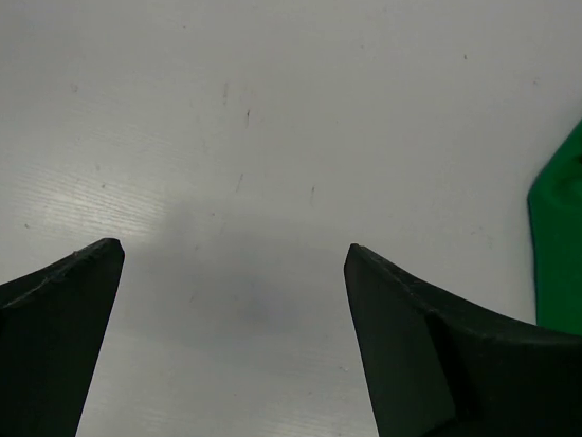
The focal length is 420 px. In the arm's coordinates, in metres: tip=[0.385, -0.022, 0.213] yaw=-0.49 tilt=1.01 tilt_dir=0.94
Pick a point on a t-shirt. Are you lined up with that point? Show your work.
T-shirt: pixel (560, 231)
Going straight down, the gripper lands at: (192, 248)
Gap right in the image ≈ 0.331 m
Gap up in the image ≈ 0.018 m
Image right, in the arm's axes = (cos(yaw), sin(yaw)) = (cos(-0.49), sin(-0.49)) = (0.882, -0.471)
Image up, in the arm's axes = (-sin(yaw), cos(yaw)) = (0.471, 0.882)
Move = gap right × image right + gap up × image up = 0.331 × (0.882, -0.471) + 0.018 × (0.471, 0.882) = (0.300, -0.140) m
Target = tip + move = (0.385, -0.022) + (0.300, -0.140) = (0.685, -0.162) m
Distance to move = √(0.300² + (-0.140)²) = 0.331 m
Lined up (within 0.02 m)? 0.331 ≥ 0.02, so no
